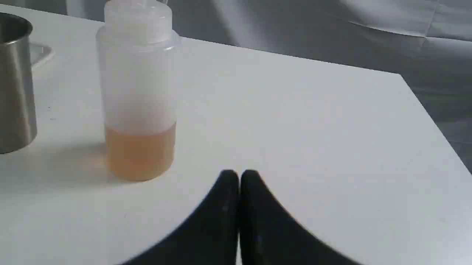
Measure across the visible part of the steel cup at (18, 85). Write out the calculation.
True size ≈ 13.7 cm
Opposite edges: (18, 16), (18, 149)
Apparent size = 149 − 16 = 133 px
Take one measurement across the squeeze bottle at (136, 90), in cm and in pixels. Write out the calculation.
True size ≈ 6.3 cm
Opposite edges: (101, 90), (173, 90)
Apparent size = 173 − 101 = 72 px
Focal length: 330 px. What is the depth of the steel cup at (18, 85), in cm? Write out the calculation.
Distance = focal length × true size ÷ apparent size = 330 × 13.7 ÷ 133 = 34.0 cm
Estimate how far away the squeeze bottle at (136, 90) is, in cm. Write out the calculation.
Distance = focal length × true size ÷ apparent size = 330 × 6.3 ÷ 72 = 28.9 cm
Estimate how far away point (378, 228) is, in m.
0.352
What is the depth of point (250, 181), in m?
0.106
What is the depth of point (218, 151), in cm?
40.8
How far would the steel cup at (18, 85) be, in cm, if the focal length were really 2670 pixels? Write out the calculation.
Distance = focal length × true size ÷ apparent size = 2670 × 13.7 ÷ 133 = 275.0 cm
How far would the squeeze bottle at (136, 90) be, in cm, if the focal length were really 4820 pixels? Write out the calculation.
Distance = focal length × true size ÷ apparent size = 4820 × 6.3 ÷ 72 = 421.8 cm
